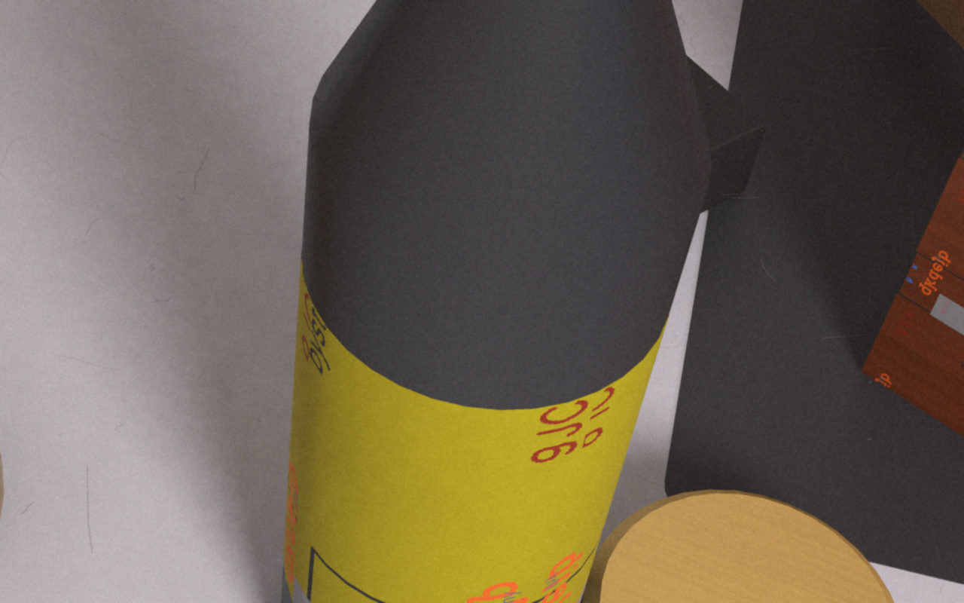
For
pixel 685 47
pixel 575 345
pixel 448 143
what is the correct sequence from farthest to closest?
pixel 685 47 → pixel 575 345 → pixel 448 143

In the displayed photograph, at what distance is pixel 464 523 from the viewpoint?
0.347m

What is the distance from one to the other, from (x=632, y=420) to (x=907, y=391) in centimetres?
20.2

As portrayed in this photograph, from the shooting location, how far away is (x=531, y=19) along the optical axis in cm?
27.2

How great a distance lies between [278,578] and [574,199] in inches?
8.30

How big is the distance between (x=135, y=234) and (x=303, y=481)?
0.627 feet

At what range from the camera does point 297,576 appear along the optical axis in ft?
1.314

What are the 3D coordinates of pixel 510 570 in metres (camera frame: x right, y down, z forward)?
(0.006, 0.058, 0.364)

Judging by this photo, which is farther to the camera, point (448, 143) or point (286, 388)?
point (286, 388)

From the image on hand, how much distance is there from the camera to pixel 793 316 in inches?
21.62

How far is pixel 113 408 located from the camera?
0.493m

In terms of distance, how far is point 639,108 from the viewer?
28.6 centimetres

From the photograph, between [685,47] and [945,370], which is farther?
[685,47]

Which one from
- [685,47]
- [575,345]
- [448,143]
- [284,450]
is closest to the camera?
[448,143]

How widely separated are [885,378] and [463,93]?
28.9cm

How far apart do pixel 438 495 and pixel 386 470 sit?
0.46 inches

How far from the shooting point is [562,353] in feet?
1.014

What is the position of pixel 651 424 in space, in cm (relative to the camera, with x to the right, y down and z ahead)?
(5.2, 3.7, 51.3)

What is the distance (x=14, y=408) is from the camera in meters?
0.489

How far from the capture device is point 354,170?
11.67 inches

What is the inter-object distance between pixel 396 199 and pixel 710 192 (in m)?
0.293

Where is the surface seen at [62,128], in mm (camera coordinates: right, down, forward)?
(-141, -58, 567)
